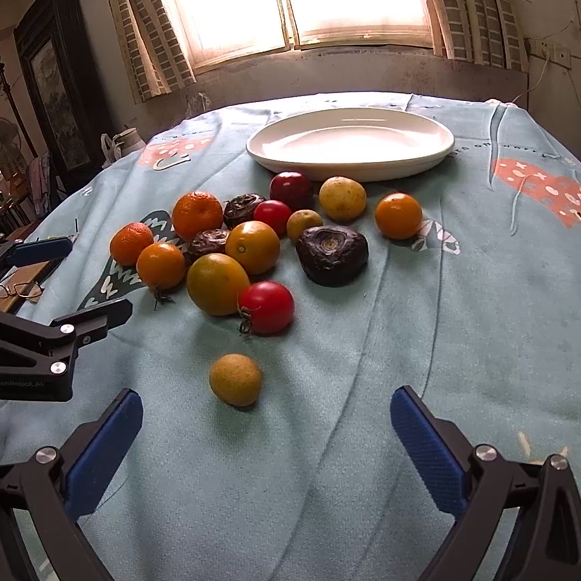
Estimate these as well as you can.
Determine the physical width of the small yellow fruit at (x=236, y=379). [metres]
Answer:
0.027
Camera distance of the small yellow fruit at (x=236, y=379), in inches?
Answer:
5.5
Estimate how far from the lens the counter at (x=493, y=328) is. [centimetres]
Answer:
13.5
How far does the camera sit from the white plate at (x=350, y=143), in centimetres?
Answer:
35.0
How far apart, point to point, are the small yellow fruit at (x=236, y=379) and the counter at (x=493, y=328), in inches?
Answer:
5.6
